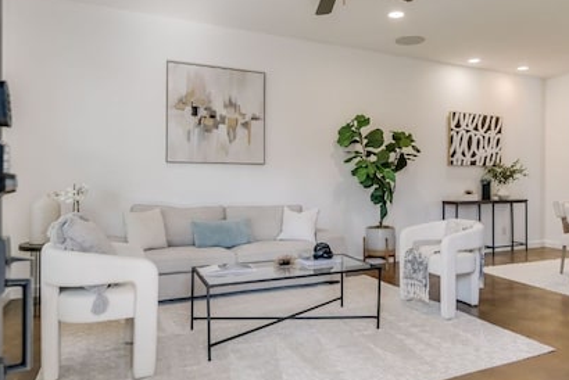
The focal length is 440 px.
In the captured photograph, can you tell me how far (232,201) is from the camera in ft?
16.8

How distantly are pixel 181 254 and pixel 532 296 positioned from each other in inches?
133

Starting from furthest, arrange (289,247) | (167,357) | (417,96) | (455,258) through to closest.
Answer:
(417,96)
(289,247)
(455,258)
(167,357)

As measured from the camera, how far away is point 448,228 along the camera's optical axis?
4.07 metres

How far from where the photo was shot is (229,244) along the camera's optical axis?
4.50 meters

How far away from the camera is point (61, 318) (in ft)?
8.96

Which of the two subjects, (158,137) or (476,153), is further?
(476,153)

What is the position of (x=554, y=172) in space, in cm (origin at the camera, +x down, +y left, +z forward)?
(-28, -445, 668)

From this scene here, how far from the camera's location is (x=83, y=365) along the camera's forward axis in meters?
2.89

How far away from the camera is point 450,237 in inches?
138

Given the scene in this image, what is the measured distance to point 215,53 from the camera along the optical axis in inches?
198

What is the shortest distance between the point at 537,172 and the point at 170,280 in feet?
19.8

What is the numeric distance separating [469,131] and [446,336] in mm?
4129

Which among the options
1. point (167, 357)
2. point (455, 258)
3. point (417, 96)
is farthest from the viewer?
point (417, 96)

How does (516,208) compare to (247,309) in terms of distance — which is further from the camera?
(516,208)

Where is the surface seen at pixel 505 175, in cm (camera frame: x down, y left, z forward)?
(-22, -339, 629)

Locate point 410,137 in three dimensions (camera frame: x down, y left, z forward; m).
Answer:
(-0.66, -1.59, 5.30)

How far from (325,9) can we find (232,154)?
2.19 m

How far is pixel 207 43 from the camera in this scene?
4.99 metres

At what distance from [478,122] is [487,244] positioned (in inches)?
75.5

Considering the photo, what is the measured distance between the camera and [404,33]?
495cm

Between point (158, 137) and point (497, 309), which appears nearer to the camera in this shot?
point (497, 309)

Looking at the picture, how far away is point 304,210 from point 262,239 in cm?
68
